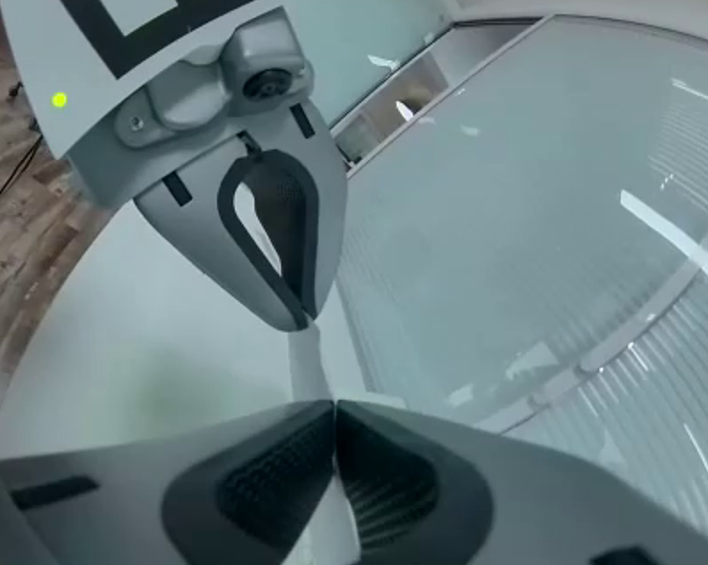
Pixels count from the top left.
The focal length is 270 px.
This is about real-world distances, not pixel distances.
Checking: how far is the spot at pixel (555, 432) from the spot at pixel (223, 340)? About 511 millimeters, straight-line.
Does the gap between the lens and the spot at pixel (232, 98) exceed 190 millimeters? No
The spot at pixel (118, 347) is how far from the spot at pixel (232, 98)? About 285 millimeters apart.
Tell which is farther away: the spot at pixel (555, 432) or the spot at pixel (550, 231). The spot at pixel (550, 231) is farther.
